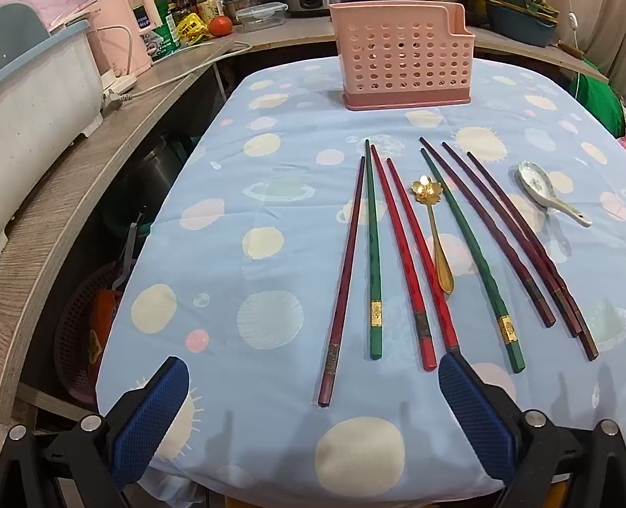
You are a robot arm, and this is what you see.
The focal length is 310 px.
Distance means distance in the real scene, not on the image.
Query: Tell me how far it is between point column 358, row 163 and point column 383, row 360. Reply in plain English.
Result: Point column 358, row 163 and point column 383, row 360 sit about 20 centimetres from each other.
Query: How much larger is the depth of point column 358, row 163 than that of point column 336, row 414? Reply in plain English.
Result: Measured from the camera, point column 358, row 163 sits behind point column 336, row 414 by 14 centimetres.
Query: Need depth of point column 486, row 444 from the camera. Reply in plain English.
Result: Point column 486, row 444 has a depth from the camera of 7 centimetres.
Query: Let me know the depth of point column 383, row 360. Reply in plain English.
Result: The camera is separated from point column 383, row 360 by 18 centimetres.
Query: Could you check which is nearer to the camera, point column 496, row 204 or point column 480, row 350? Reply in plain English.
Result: Looking at point column 496, row 204 and point column 480, row 350, the camera sits closer to point column 480, row 350.
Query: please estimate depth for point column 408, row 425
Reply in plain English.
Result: Relative to the camera, point column 408, row 425 sits at a depth of 15 centimetres.
